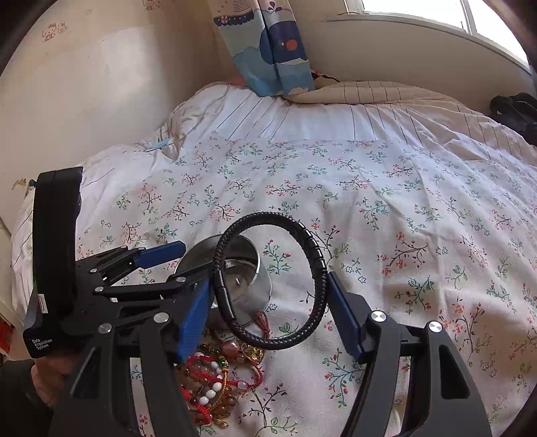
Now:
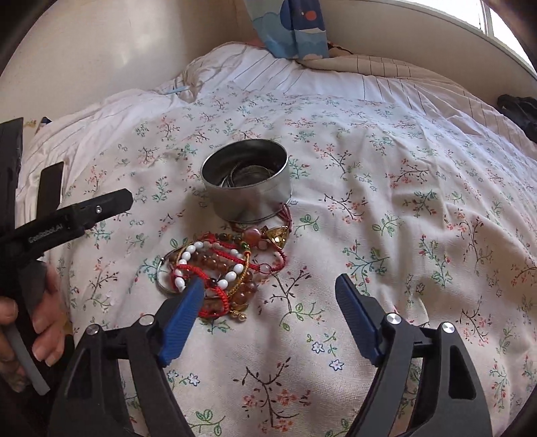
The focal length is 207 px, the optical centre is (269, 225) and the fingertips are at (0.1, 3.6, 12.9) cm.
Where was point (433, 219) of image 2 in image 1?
[427, 315]
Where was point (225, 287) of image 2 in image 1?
[206, 403]
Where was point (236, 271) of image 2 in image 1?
[215, 389]
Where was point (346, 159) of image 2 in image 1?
[334, 239]
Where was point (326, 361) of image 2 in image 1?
out of view
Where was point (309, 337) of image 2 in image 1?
out of view
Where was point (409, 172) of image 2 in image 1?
[405, 252]
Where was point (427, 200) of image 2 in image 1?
[422, 291]
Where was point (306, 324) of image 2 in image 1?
[280, 435]
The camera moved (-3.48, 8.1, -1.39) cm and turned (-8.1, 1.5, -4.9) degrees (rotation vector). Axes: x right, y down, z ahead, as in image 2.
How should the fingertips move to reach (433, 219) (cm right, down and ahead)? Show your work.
In image 1: (427, 315)
Lens distortion: too large to triangulate
Depth: about 16.4 cm
Right of the camera: about 16.9 cm
Down from the camera: about -0.7 cm
Offset = (right, down, depth) - fingertips = (16.9, -0.7, 16.4) - (0.1, 3.6, 12.9) = (16.8, -4.3, 3.5) cm
Would closing now pinch that exact spot? no
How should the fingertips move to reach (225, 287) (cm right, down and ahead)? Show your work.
In image 1: (206, 403)
Lens distortion: too large to triangulate
Depth: about 15.7 cm
Right of the camera: about -3.6 cm
Down from the camera: about 4.9 cm
Offset = (right, down, depth) - fingertips = (-3.6, 4.9, 15.7) - (0.1, 3.6, 12.9) = (-3.7, 1.3, 2.8) cm
Would closing now pinch that exact spot? no
